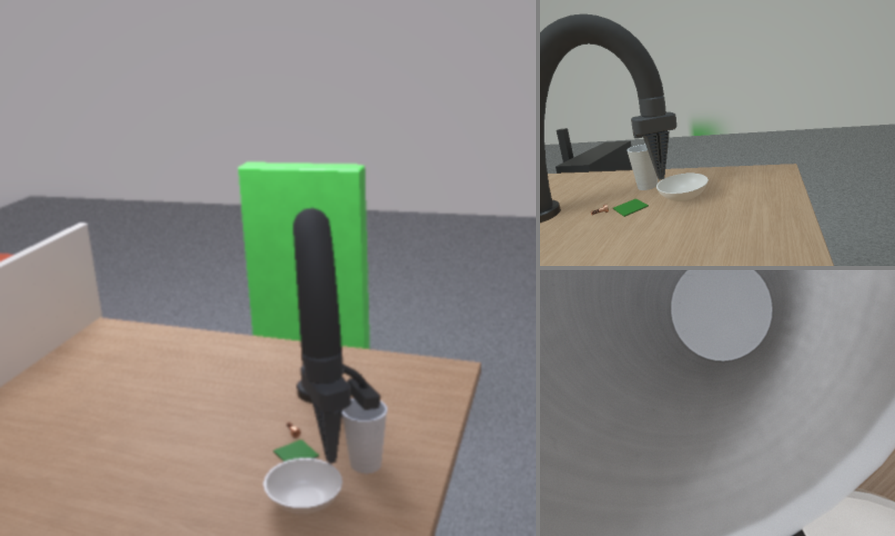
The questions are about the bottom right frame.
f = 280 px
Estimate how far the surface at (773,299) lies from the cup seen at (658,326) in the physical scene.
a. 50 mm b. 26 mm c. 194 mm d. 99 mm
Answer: a
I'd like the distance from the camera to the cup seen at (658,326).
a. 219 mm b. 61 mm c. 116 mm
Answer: c
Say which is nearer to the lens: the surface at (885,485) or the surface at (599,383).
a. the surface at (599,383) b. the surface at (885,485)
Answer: a
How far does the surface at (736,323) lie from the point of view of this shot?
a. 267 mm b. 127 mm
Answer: b
